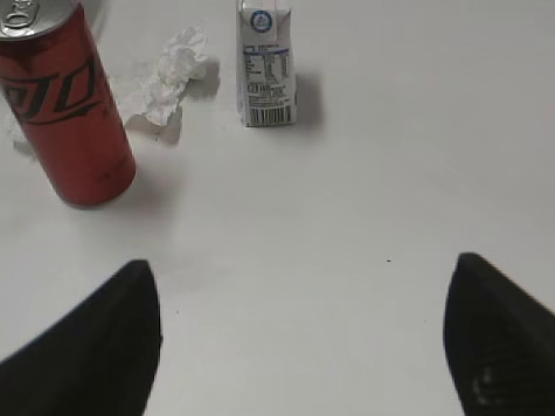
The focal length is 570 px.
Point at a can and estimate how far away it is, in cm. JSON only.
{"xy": [33, 36], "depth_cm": 27.6}
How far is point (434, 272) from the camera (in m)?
0.36
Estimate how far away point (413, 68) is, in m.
0.48
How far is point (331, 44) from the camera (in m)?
0.49
